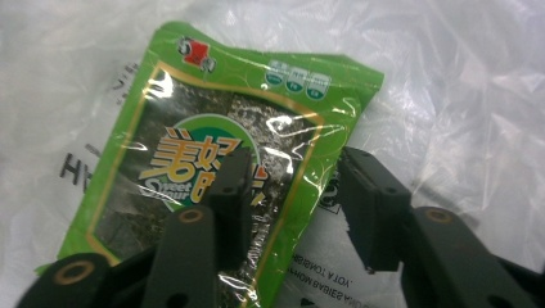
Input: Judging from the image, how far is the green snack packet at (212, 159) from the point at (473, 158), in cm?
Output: ~11.4 centimeters
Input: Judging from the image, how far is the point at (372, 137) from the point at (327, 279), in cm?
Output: ~6.8 centimeters
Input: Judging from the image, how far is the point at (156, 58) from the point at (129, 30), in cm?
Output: ~6.2 centimeters
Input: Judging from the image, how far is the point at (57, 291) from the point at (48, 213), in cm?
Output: ~15.0 centimeters
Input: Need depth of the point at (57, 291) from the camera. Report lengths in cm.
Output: Somewhere near 5.0 centimeters.
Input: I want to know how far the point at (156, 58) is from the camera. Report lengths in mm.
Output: The point at (156, 58) sits about 134 millimeters away.
